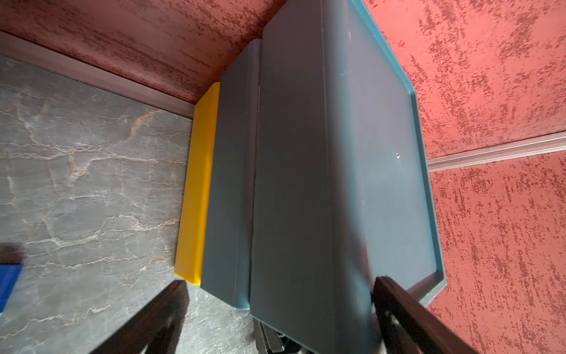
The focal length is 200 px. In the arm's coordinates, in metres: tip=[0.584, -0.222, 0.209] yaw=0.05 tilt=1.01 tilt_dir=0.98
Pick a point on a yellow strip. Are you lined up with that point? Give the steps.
Yellow strip: pixel (199, 167)
Spot straight below the gripper: (164, 258)
Gap right in the image ≈ 0.006 m
Gap up in the image ≈ 0.090 m
Image right, in the arm's axes = (cos(yaw), sin(yaw)) = (cos(0.05), sin(0.05)) = (0.999, 0.050)
Image up, in the arm's axes = (-sin(yaw), cos(yaw)) = (-0.050, 0.999)
Move = gap right · image right + gap up · image up = 0.006 · (0.999, 0.050) + 0.090 · (-0.050, 0.999) = (0.001, 0.090) m
Target = tip + move = (0.584, -0.222) + (0.001, 0.090) = (0.585, -0.132) m
Length of the move = √(0.001² + 0.090²) = 0.090 m
Lined up (within 0.02 m)? 0.090 ≥ 0.02, so no
